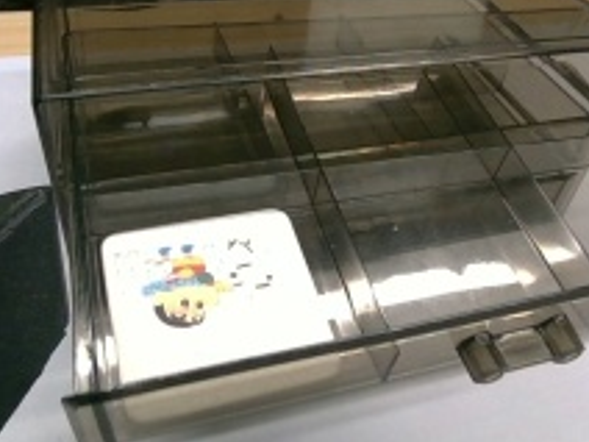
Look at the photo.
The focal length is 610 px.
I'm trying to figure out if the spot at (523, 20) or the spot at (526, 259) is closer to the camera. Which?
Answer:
the spot at (526, 259)
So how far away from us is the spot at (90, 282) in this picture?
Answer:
17.1 centimeters
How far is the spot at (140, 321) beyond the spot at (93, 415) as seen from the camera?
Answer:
3.1 centimeters
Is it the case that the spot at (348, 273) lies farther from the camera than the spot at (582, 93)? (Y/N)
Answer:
N
